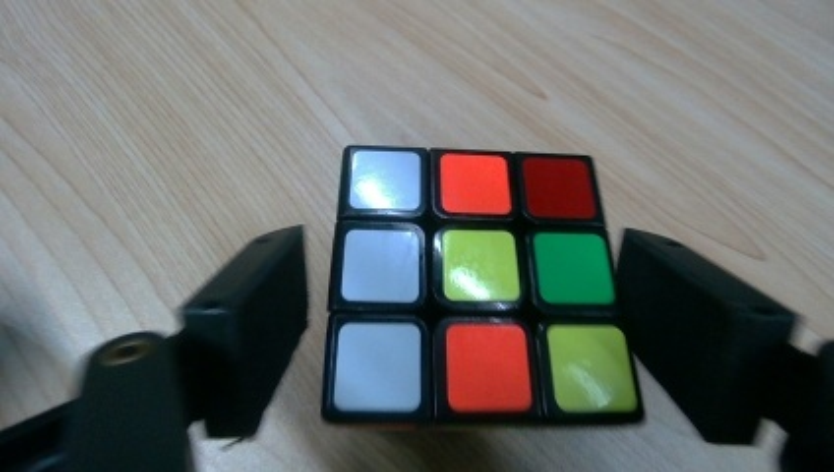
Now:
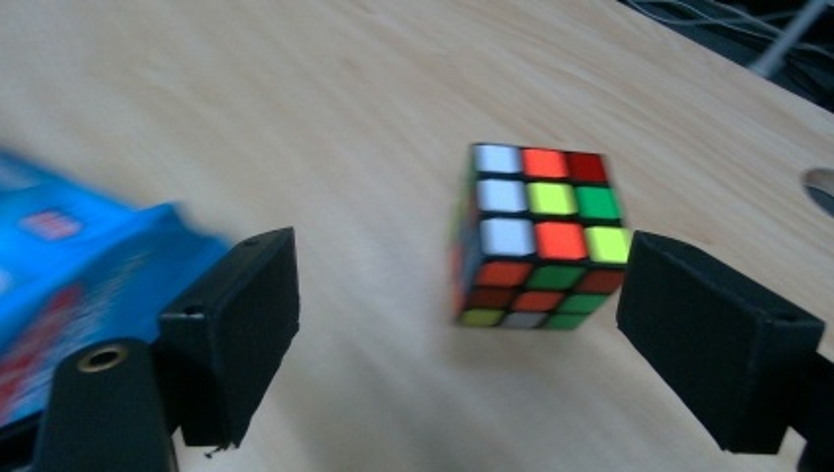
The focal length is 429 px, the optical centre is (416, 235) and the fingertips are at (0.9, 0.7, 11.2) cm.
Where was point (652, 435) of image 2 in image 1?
out of view
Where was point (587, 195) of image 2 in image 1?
[546, 253]
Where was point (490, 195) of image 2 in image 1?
[357, 264]
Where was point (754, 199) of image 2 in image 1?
[829, 183]
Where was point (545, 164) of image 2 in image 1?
[474, 185]
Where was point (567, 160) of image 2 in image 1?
[517, 174]
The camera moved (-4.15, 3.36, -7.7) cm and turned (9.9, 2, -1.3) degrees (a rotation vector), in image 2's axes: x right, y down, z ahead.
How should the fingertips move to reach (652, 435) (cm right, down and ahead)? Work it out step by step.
Same point in image 1: out of view, so can't triangulate
Estimated depth ≈ 16.9 cm
Right of the camera ≈ 9.4 cm
Down from the camera ≈ 8.0 cm
Offset = (right, down, depth) - fingertips = (9.4, 8.0, 16.9) - (0.9, 0.7, 11.2) = (8.5, 7.3, 5.7) cm
If I closed now, would that point be between the fingertips? no
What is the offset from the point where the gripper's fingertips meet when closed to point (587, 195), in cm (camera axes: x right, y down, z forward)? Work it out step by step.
Same point in image 1: (546, 253)
Lens distortion: small
Without the rotation = (546, 253) rotated by (-9.9, -2, 1.3) degrees = (531, 331)
Disparity in y = 331 - 195 = 136 px
Pixels from centre = 331 - 235 = 96 px
Depth = (focal length · move down - pixels from centre · move ahead) / disparity = (429 · 3.36 - 96 · (-7.7)) / 136 = (1441.44 - (-739.2)) / 136 = 2180.64 / 136 = 16.0 cm
Right of the camera = (x - centre x) · depth / focal length = (587 - 416) · 16.0 / 429 = 6.4 cm
Down from the camera = (y - centre y) · depth / focal length = (195 - 235) · 16.0 / 429 = -1.5 cm
Offset = (right, down, depth) - fingertips = (6.4, -1.5, 16.0) - (0.9, 0.7, 11.2) = (5.5, -2.2, 4.8) cm
If I closed now, would that point be between the fingertips? no
